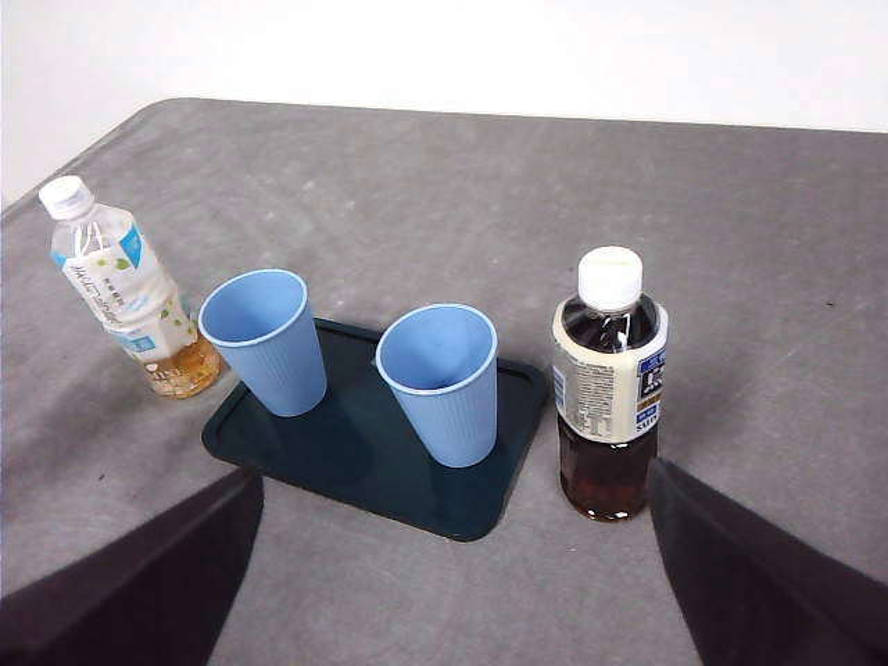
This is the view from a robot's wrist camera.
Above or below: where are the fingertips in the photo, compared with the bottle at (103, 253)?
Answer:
Below.
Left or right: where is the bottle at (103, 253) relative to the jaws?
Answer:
Left.
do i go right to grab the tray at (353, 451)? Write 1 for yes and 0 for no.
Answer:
0
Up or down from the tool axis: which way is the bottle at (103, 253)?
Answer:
Down.
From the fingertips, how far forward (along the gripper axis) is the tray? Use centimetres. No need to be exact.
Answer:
32cm.
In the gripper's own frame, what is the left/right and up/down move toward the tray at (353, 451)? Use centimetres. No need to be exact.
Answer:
Left: 8cm, down: 20cm.
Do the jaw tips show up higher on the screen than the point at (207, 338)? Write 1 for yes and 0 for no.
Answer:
0.
